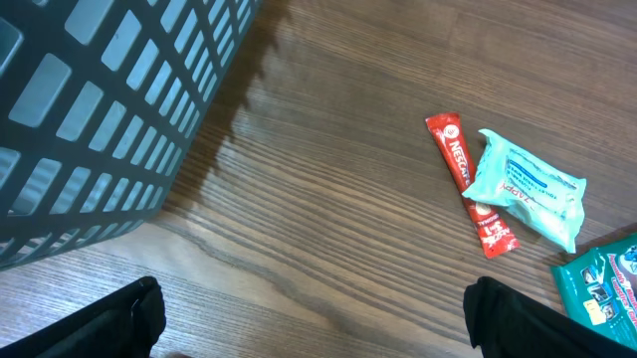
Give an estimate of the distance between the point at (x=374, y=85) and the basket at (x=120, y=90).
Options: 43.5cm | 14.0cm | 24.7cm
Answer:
24.7cm
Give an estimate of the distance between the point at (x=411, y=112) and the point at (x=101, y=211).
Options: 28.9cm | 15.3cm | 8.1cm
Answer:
28.9cm
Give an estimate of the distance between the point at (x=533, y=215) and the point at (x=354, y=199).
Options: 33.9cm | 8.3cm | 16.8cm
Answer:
16.8cm
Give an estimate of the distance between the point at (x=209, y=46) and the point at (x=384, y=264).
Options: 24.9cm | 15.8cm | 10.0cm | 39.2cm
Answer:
24.9cm
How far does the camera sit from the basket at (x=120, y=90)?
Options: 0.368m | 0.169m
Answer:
0.169m
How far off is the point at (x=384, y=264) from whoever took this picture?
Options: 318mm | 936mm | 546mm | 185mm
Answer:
318mm
